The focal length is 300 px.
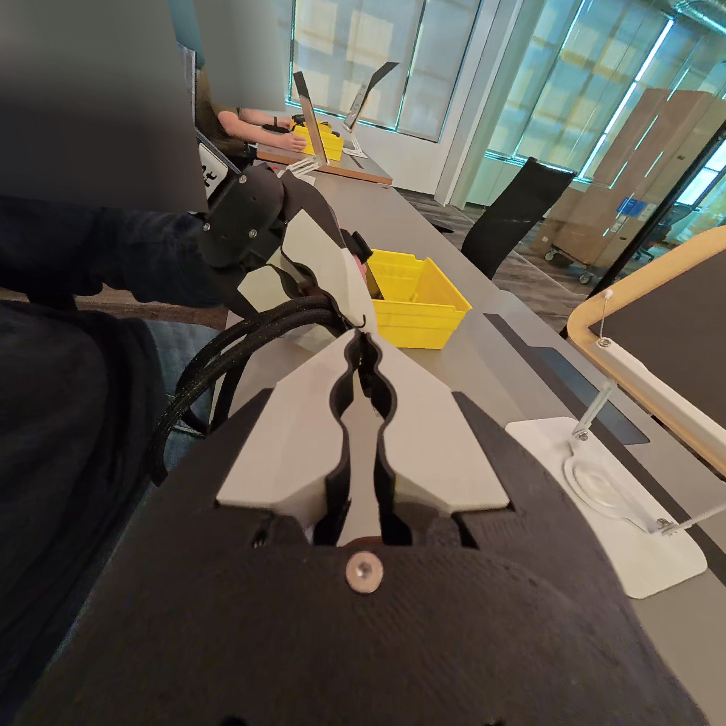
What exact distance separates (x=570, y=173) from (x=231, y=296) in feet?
4.29

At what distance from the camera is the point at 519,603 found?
4.6 centimetres

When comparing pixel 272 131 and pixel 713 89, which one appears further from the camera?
pixel 713 89

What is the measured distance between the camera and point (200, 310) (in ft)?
5.26

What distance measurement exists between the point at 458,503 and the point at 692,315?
43.8 cm

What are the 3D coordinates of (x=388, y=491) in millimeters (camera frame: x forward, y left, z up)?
(73, -6, -31)

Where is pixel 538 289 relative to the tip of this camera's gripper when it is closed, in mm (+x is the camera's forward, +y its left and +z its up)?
(2851, -1732, 707)

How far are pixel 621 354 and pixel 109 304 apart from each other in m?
1.96

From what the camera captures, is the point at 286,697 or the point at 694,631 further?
the point at 694,631

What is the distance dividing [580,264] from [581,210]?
0.60 meters

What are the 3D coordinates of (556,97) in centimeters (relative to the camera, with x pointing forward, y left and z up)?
(431.3, -273.9, 375.6)

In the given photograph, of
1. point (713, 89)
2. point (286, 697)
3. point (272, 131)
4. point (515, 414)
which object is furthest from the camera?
point (713, 89)

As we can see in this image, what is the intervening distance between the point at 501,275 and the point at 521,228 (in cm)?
215.2

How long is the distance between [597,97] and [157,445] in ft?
21.89

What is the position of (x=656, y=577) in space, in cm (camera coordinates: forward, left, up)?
(33.6, -32.5, -23.7)

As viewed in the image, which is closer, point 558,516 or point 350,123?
point 558,516

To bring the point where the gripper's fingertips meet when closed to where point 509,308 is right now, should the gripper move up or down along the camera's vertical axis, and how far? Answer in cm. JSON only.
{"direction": "up", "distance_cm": 13.0}

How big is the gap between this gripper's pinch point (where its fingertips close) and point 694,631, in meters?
0.47

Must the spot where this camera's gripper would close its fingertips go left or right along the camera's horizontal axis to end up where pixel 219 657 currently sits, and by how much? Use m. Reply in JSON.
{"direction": "left", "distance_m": 0.020}

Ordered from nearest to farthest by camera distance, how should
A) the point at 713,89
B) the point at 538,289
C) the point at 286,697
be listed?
the point at 286,697
the point at 538,289
the point at 713,89

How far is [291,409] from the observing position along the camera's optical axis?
0.287 ft

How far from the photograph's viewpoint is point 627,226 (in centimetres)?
310.1

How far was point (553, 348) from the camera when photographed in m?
0.70

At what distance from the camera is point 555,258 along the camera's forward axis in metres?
3.84

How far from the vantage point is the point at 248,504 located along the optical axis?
64 millimetres

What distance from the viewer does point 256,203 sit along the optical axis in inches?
7.61

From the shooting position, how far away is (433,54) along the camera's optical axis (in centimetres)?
400.9
